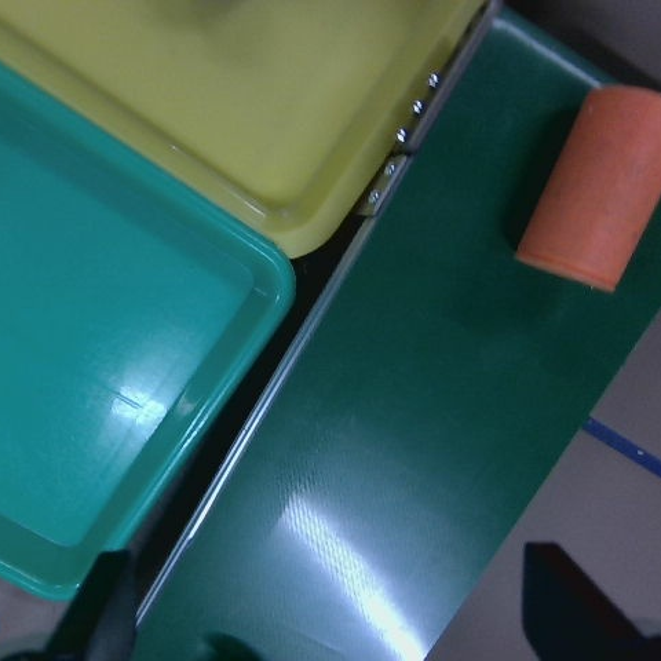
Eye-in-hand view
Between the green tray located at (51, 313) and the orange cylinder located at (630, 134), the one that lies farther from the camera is the green tray.
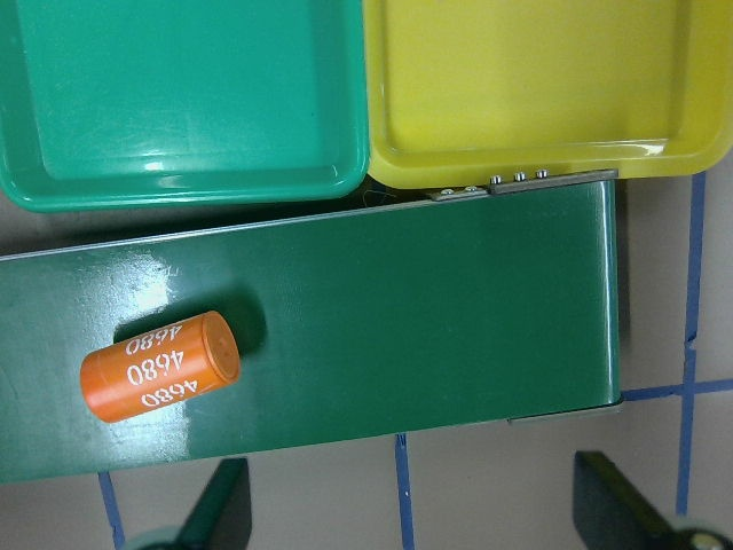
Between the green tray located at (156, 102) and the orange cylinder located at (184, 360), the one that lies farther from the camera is the green tray.
